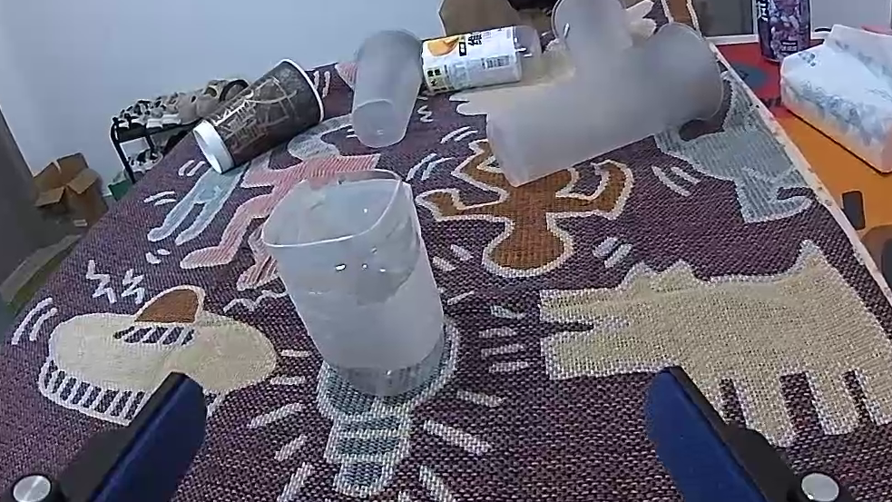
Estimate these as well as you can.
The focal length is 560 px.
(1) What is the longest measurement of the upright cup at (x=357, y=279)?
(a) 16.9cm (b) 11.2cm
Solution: b
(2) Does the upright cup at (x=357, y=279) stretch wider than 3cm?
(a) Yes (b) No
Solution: a
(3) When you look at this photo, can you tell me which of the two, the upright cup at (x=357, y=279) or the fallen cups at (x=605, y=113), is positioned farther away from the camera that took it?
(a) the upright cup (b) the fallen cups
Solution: b
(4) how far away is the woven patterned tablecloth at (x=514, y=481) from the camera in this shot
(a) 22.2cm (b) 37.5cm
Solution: a
